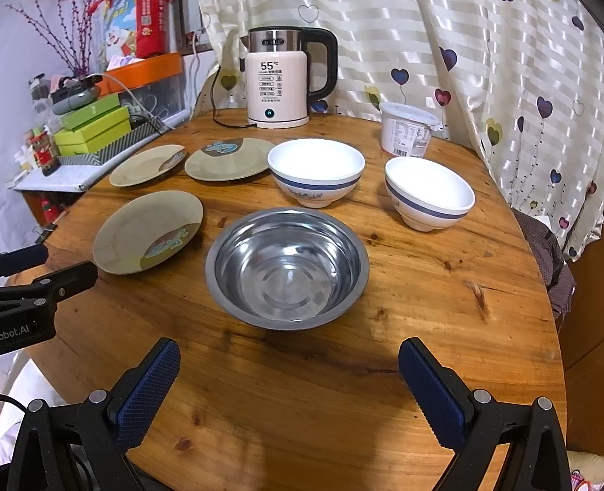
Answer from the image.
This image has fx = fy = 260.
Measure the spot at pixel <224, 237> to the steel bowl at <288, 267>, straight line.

6.6 centimeters

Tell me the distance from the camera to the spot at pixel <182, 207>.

30.5 centimeters

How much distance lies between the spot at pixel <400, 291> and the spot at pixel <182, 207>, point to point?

27.1 centimeters

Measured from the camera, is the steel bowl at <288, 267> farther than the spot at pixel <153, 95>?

no

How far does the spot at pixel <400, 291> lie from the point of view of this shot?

23.2 centimeters

